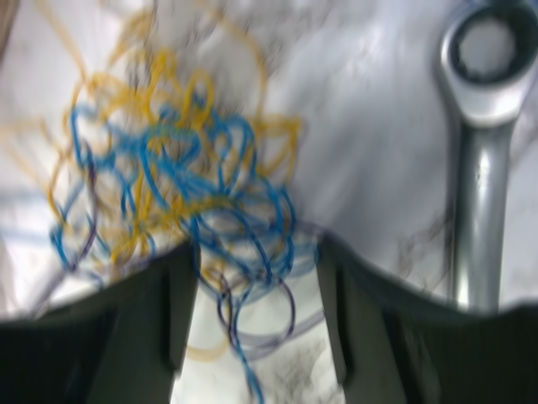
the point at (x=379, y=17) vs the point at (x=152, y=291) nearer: the point at (x=152, y=291)
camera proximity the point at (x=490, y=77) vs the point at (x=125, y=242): the point at (x=490, y=77)
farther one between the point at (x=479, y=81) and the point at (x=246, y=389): the point at (x=246, y=389)
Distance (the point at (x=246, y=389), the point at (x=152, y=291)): 5 inches
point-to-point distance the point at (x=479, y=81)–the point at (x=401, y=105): 1 inch
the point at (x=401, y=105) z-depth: 5 inches
